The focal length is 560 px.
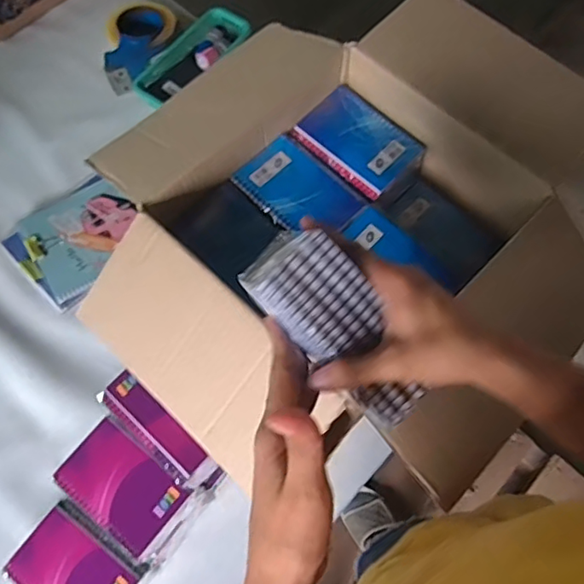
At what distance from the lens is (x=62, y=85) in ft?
3.333

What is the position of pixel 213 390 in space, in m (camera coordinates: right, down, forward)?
(-0.073, 0.090, 0.536)

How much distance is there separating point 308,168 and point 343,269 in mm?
316

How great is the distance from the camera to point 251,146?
2.092ft

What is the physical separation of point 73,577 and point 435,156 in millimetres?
633

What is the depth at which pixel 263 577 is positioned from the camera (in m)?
0.308

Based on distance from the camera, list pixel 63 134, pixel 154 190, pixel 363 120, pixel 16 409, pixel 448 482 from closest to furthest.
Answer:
pixel 448 482, pixel 154 190, pixel 363 120, pixel 16 409, pixel 63 134

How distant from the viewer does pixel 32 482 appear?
0.758m

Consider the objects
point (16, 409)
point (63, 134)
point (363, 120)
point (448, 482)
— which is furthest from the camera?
point (63, 134)

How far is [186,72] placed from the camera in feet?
3.265

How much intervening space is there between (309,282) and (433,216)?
1.265ft

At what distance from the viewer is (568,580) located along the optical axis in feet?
0.683

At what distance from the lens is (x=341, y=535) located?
4.625ft

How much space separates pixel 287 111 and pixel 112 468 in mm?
457

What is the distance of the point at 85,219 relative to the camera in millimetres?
885

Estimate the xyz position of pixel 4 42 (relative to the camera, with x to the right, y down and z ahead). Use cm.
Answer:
(-53.5, -46.7, 105.3)

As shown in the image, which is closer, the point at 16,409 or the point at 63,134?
the point at 16,409

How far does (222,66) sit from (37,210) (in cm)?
39.9

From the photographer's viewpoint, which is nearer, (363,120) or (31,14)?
(363,120)

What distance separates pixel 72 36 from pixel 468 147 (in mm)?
826

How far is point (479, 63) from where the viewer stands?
0.625m

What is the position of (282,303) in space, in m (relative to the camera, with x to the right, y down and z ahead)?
(-0.006, 0.007, 0.351)
